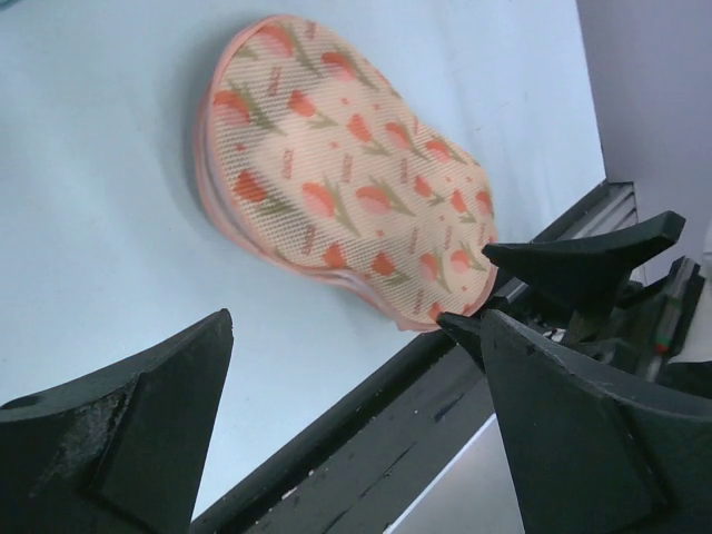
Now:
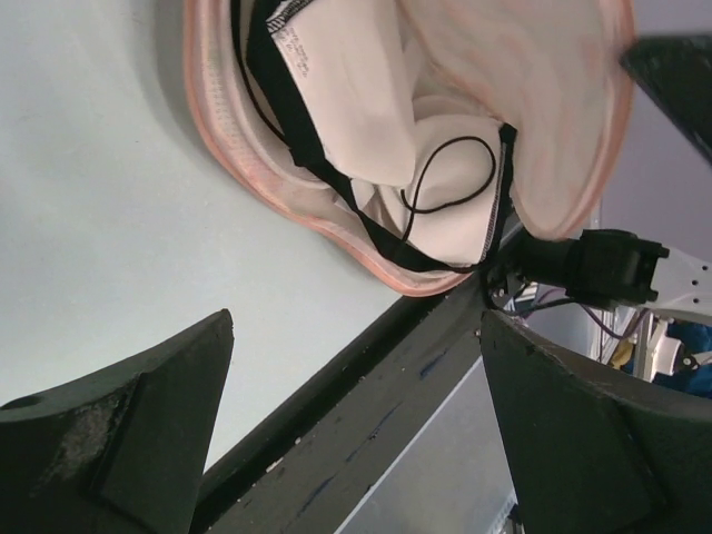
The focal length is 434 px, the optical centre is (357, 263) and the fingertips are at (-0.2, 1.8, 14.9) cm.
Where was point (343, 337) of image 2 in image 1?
[353, 377]
